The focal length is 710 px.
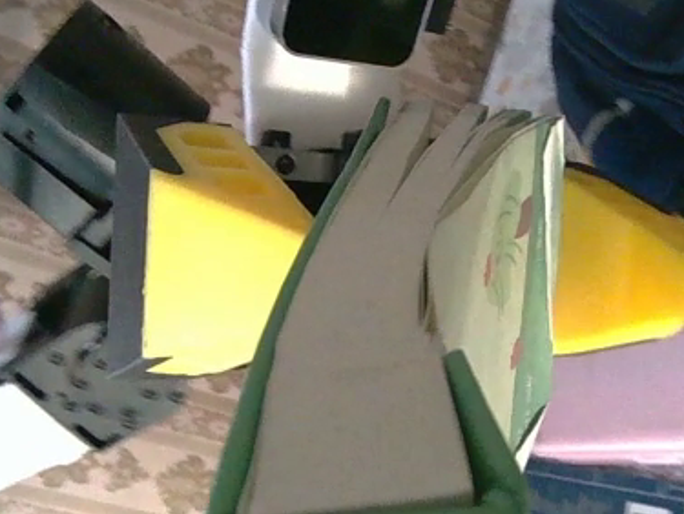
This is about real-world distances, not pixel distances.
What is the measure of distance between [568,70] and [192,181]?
1.343 feet

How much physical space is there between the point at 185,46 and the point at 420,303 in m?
0.751

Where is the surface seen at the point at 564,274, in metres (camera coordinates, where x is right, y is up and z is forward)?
(0.059, -0.005, 0.187)

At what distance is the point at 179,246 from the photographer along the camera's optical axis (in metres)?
0.123

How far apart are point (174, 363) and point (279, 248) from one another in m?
0.031

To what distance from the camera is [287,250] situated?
120 mm

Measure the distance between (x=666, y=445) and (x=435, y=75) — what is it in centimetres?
58.6

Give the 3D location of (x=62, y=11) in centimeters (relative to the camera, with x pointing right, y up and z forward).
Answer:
(-28.3, 24.9, 72.4)

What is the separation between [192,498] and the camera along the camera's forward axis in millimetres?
773

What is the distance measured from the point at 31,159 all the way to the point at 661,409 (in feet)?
1.039

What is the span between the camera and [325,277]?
0.237 feet

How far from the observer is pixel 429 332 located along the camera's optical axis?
6.6 cm

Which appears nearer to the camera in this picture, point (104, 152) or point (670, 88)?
point (104, 152)

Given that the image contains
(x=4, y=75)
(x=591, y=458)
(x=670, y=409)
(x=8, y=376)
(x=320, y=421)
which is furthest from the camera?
(x=4, y=75)

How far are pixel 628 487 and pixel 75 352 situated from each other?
0.304m

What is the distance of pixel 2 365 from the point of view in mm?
289

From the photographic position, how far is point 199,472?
774mm

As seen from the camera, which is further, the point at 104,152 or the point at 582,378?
the point at 582,378

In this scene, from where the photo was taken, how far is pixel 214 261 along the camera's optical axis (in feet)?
0.402

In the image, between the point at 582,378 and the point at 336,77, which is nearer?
the point at 336,77

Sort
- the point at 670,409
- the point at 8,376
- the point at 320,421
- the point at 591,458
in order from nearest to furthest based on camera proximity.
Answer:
the point at 320,421, the point at 8,376, the point at 670,409, the point at 591,458

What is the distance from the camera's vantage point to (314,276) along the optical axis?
73mm

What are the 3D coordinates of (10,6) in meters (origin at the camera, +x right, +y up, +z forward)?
(-0.330, 0.249, 0.710)
